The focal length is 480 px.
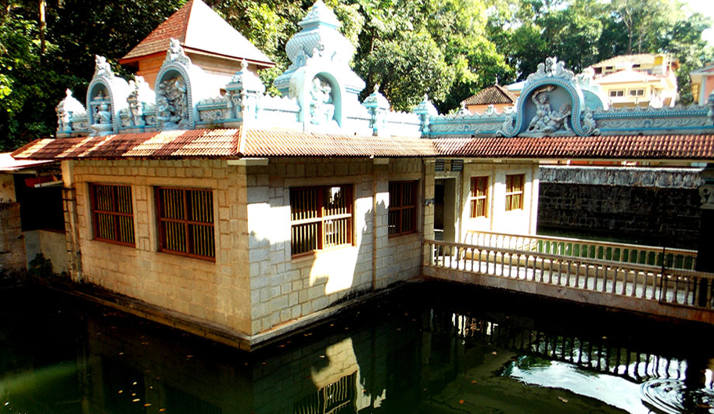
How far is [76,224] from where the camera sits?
38.0ft

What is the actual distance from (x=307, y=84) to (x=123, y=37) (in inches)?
537

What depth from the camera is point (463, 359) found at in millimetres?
8401

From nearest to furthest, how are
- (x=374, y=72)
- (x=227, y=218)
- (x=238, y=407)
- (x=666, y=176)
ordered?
1. (x=238, y=407)
2. (x=227, y=218)
3. (x=666, y=176)
4. (x=374, y=72)

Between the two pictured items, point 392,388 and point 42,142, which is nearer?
point 392,388

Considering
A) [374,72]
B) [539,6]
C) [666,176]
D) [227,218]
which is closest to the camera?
[227,218]

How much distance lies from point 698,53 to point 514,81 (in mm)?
17840

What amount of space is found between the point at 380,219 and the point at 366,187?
2.85 ft

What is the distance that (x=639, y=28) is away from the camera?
154 feet

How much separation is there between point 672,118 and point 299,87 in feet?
22.5

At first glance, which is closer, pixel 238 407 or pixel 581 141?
pixel 238 407

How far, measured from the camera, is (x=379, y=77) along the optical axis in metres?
25.4

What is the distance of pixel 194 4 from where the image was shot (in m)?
11.7

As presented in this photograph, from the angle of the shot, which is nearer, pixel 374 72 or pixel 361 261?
pixel 361 261

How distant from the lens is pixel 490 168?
13692mm

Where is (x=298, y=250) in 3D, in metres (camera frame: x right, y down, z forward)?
(-1.12, 0.83, 9.15)

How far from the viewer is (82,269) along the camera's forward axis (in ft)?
38.5

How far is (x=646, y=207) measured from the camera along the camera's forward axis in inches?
840

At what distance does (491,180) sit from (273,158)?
7.90 meters

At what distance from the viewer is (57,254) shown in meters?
12.6

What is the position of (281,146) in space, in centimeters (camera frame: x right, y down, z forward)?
(-117, -94, 750)

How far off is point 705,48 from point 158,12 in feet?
160

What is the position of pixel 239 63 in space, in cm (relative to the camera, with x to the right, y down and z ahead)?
(-289, -355, 1187)
